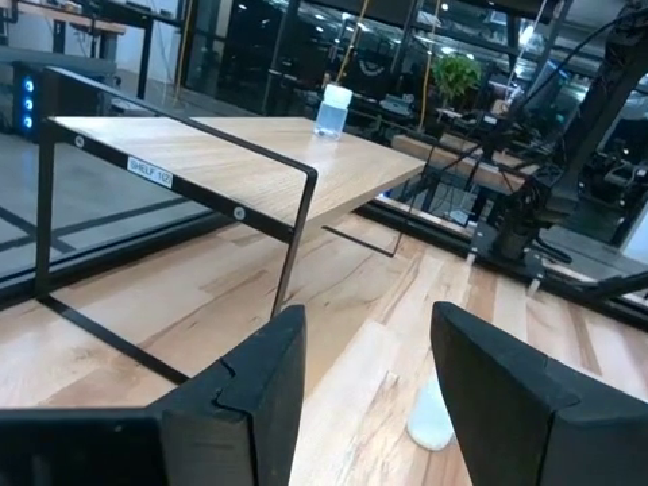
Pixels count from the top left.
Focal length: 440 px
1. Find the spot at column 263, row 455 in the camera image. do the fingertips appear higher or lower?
Higher.
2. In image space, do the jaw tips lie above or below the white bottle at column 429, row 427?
Above.
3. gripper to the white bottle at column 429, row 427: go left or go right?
Right.
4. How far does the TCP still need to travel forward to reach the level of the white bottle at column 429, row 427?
15.9cm.
